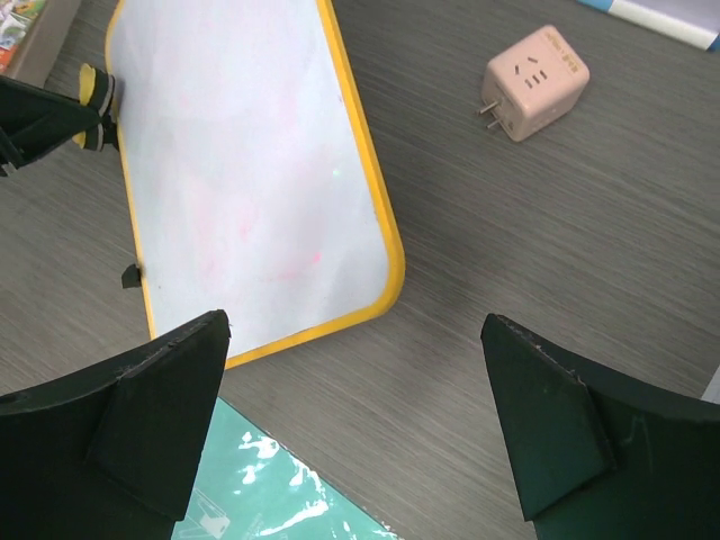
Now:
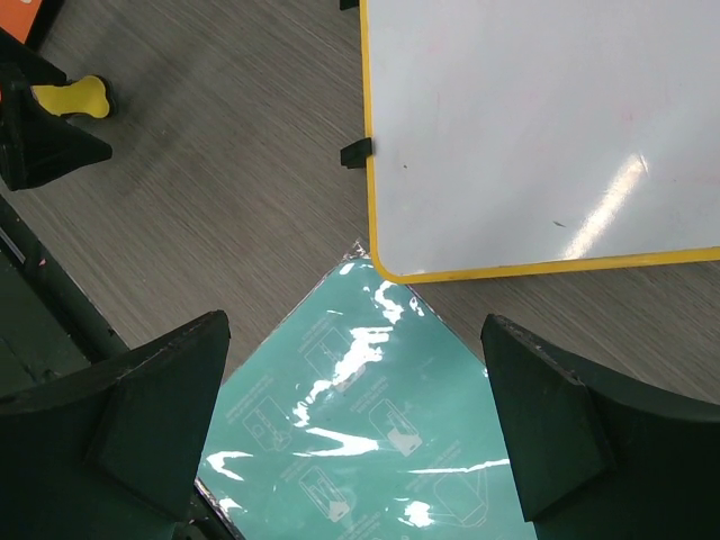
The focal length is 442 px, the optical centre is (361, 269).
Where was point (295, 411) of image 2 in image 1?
hidden
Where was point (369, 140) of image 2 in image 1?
[139, 263]
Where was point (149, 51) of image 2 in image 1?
out of view
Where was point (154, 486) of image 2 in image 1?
on the gripper
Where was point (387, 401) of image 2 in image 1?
[196, 489]
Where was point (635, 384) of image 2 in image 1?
on the gripper
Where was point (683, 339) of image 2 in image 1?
[420, 384]
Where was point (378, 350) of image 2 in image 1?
hidden
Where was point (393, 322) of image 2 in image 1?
hidden
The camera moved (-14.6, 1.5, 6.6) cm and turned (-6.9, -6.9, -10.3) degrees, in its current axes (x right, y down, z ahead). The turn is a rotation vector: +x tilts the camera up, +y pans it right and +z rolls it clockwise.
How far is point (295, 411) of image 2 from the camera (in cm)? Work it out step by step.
Same point in image 1: hidden, so can't triangulate
Estimated depth ~ 37.0 cm
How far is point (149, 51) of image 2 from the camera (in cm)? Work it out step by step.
Same point in image 1: out of view, so can't triangulate
Estimated depth ~ 43.3 cm
